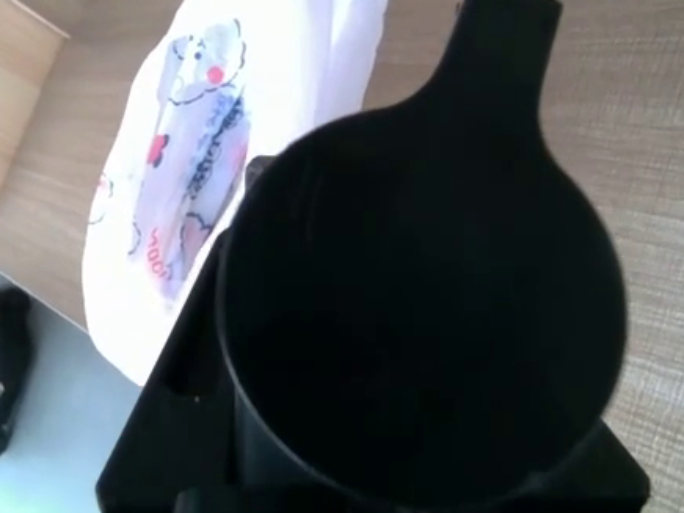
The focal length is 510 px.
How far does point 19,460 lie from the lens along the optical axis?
1.648 meters

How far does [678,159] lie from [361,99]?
0.647 ft

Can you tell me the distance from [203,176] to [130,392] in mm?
1239

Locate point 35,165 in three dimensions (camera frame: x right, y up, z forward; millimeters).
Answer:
(-402, 120, 639)

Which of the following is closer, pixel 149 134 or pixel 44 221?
pixel 149 134

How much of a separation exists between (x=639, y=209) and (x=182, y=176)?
12.92 inches

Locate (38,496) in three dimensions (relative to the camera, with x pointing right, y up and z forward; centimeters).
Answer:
(-97.7, -77.6, 154.6)

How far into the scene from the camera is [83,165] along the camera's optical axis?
57.2 centimetres

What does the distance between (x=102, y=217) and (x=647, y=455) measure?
38.4cm

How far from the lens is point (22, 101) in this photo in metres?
0.664

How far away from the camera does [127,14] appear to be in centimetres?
60.8

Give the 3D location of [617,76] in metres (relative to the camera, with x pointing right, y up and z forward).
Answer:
(0.151, 0.099, 0.300)

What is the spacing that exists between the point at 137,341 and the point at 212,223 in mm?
134

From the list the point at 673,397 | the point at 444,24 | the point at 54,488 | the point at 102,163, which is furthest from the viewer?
the point at 54,488

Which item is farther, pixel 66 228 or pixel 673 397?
pixel 66 228

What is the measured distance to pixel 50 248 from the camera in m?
0.563

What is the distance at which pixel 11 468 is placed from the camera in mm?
1656

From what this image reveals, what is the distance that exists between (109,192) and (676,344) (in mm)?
393

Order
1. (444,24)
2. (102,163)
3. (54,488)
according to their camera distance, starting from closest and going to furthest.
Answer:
1. (444,24)
2. (102,163)
3. (54,488)

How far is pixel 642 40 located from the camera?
29.9cm

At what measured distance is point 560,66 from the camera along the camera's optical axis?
1.045ft

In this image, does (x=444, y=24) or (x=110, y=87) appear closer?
(x=444, y=24)

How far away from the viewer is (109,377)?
1.524 m
